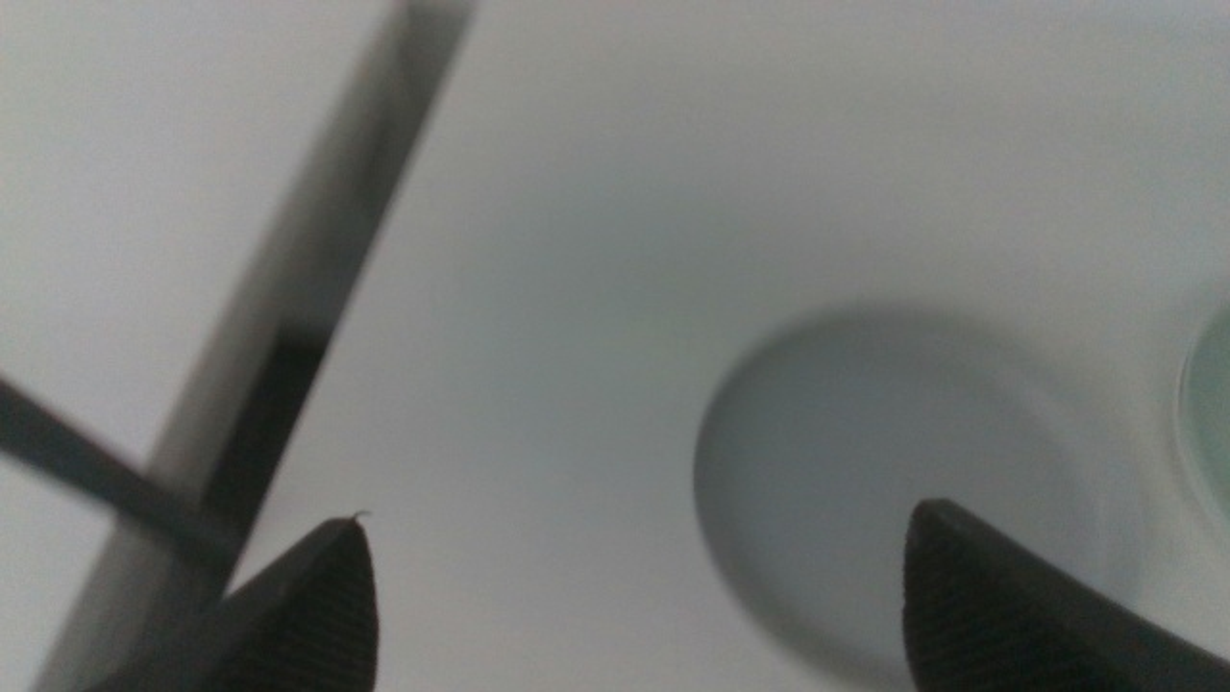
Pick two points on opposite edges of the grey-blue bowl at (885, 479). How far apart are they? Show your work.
True size ≈ 18.1 cm
Edges: (718, 565), (1083, 408)
Size in the image = √((1083 - 718)² + (565 - 408)²) = 397 px
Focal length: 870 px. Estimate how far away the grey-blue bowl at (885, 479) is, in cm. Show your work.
Distance from the camera = focal length · true size / size in the image = 870 · 18.1 / 397 = 39.7 cm
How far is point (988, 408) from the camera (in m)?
0.393
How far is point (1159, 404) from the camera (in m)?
0.395
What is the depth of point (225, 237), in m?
0.438
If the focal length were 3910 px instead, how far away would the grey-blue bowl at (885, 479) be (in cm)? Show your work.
Distance from the camera = focal length · true size / size in the image = 3910 · 18.1 / 397 = 178.3 cm
